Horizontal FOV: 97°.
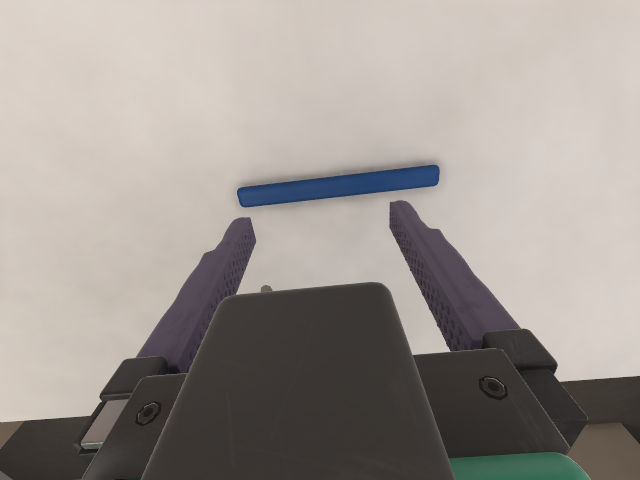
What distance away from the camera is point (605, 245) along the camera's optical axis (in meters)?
0.23

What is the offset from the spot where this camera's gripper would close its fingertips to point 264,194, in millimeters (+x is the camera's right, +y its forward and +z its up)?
(-39, 26, 21)

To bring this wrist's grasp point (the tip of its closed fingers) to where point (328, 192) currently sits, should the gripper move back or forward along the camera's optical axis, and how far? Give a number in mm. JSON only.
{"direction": "forward", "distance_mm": 26}

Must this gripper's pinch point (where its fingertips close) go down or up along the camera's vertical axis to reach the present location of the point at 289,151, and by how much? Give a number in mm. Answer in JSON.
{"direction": "up", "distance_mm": 48}

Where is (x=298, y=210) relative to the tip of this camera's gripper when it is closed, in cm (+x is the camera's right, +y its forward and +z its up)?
(-1.6, 4.1, 1.1)

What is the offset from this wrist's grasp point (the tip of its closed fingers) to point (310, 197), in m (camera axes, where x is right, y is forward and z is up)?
(-0.007, 0.028, 0.019)

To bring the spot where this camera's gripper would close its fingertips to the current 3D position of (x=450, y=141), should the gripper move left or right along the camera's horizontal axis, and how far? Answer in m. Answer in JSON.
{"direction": "right", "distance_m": 0.085}

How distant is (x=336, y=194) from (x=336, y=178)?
0.01 m

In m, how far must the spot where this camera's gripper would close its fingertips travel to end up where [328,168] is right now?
0.05

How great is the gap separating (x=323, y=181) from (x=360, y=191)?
2.6 cm

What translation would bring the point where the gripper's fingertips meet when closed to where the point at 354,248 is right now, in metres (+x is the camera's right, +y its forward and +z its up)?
(0.027, 0.057, -0.018)

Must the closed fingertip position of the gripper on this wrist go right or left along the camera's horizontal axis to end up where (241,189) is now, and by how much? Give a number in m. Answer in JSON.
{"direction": "left", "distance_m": 0.055}

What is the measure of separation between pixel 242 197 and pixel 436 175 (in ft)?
0.43

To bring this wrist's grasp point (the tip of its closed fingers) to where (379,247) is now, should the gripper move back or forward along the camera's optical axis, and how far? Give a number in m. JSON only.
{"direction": "forward", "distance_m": 0.057}

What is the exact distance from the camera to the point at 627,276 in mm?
240

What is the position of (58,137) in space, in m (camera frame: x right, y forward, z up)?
(-0.170, 0.184, 0.067)

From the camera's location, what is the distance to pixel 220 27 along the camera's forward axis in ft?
0.51

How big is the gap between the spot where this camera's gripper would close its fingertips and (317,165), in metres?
0.05

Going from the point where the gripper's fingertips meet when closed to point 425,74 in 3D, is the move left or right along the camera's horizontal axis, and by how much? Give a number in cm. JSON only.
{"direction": "right", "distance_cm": 6.2}

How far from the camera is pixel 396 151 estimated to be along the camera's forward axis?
18.9cm
